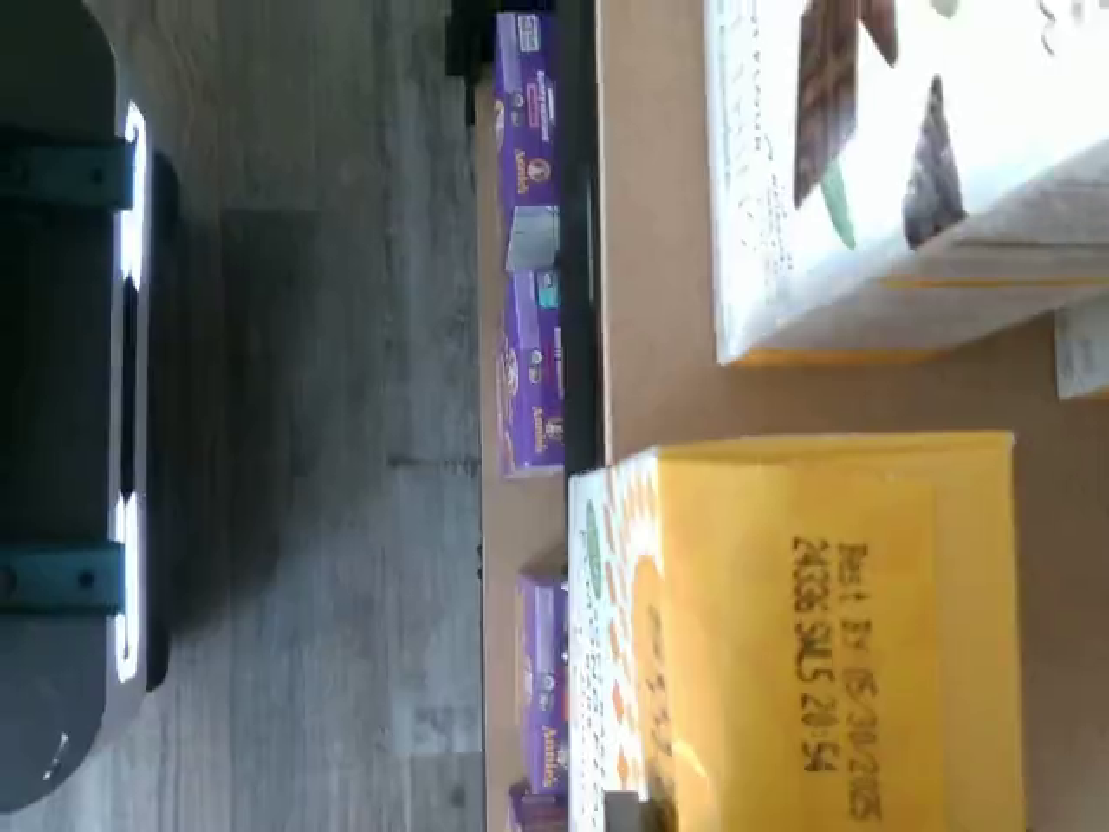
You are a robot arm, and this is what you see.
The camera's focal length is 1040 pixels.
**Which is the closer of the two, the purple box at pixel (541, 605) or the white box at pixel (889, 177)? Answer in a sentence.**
The white box sits closer.

